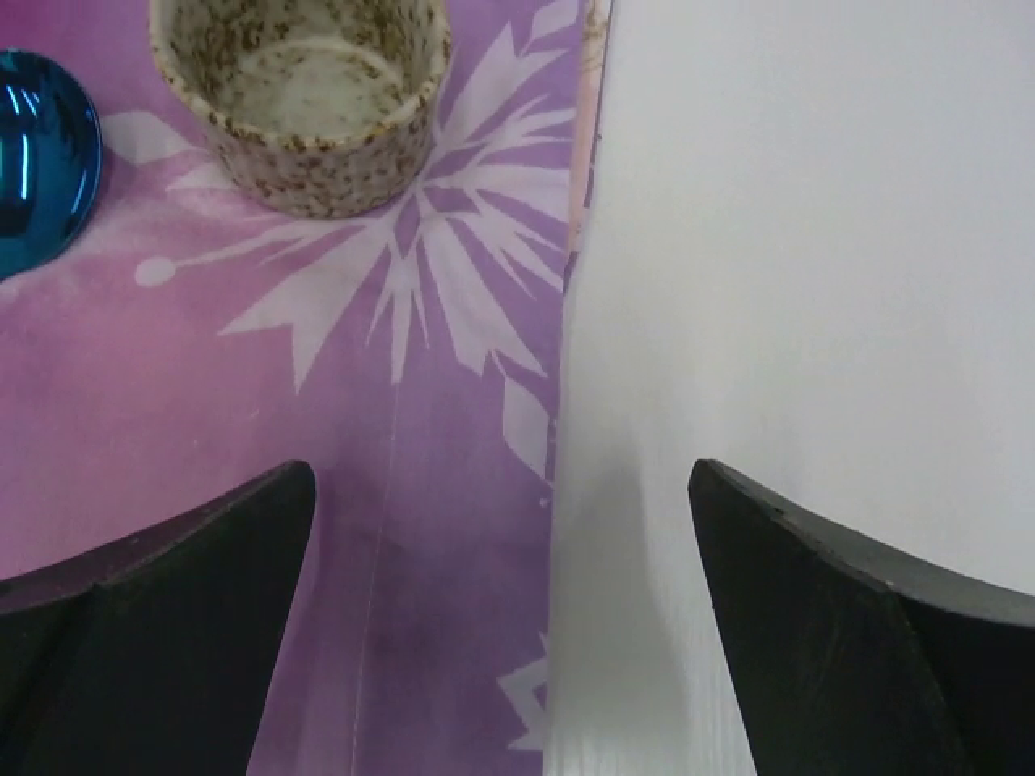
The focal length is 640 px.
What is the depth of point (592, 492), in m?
0.17
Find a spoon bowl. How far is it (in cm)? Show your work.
Location: (41, 144)
Edges: (51, 60), (51, 259)
Size in pixels = 259 - 60 = 199 px
Physical size ≈ 4.9 cm
Depth = focal length · physical size / size in pixels = 640 · 4.9 / 199 = 15.8 cm
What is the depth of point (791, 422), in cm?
19.1
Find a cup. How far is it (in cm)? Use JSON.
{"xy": [299, 89], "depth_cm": 18.8}
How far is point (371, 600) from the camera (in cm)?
15.4
